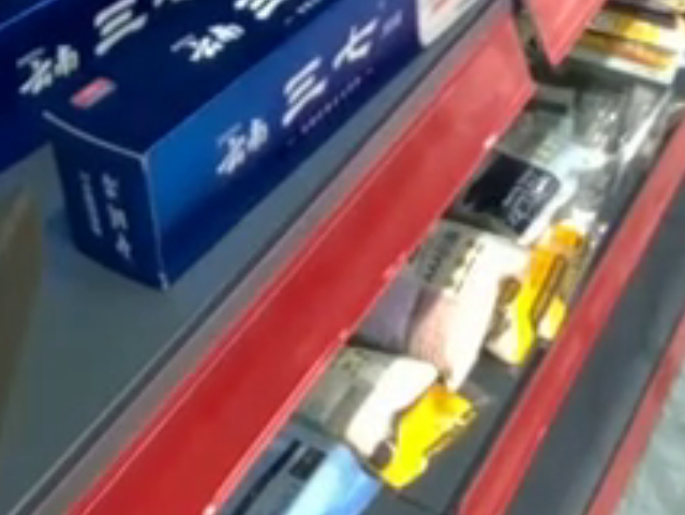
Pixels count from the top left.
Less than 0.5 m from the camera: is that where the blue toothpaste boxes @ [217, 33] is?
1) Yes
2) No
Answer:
1
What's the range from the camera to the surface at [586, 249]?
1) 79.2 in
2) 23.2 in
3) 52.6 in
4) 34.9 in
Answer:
4
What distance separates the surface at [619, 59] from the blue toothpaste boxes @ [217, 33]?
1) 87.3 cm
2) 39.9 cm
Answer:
1
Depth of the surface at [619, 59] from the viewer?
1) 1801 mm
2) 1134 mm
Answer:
2
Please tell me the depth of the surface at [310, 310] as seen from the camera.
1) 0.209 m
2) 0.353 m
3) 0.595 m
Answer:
2
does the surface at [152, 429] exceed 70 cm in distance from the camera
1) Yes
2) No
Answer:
2
